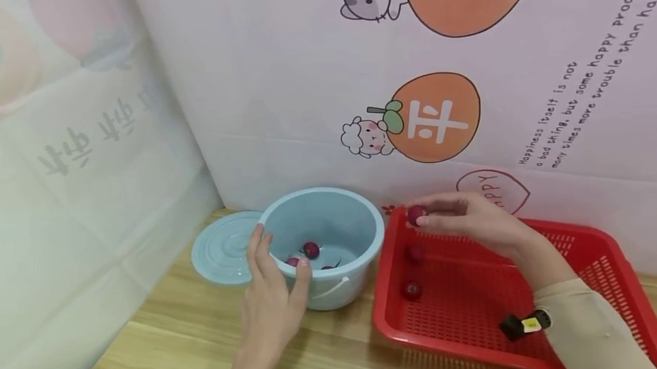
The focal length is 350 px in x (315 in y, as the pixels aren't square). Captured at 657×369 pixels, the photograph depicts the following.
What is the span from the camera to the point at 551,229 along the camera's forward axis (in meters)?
0.581

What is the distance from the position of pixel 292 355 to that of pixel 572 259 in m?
0.486

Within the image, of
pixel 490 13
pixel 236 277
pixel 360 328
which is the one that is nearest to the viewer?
pixel 490 13

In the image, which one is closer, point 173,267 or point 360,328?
point 360,328

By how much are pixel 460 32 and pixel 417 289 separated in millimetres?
425

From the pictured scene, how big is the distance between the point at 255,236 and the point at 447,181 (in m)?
0.317

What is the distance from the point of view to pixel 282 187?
674 millimetres

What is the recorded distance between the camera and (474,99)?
453 millimetres

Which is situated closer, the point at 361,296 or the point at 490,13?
the point at 490,13

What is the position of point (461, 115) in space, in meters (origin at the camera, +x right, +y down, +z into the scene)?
(0.181, -0.103, 0.476)

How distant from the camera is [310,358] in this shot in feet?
1.723

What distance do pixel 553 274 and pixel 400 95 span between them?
308 millimetres

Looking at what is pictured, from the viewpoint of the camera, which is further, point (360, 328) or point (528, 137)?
point (360, 328)

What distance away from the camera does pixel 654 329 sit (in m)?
0.437

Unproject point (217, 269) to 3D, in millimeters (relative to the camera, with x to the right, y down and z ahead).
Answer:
(-207, 178, 659)

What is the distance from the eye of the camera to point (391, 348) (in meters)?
0.532

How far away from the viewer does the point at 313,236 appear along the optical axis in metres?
0.666

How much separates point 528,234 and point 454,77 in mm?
232

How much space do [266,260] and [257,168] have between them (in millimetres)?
241

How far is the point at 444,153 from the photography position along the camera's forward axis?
52.9 cm

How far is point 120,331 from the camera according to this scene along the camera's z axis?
1.884 feet

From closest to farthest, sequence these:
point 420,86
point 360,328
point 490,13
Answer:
point 490,13 < point 420,86 < point 360,328

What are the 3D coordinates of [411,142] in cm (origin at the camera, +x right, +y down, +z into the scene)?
(12.5, -7.1, 52.9)
